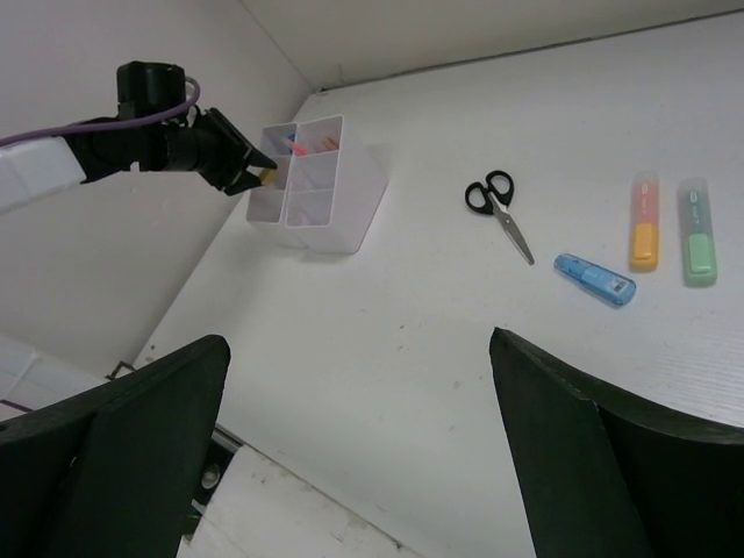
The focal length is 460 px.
teleop check: sideways distance from claw to the green marker at column 699, row 249? Answer: right by 11.8 inches
i need the depth for the green marker at column 699, row 249 Answer: about 16.1 inches
The blue marker at column 613, row 287 is how far from the camera? Answer: about 17.1 inches
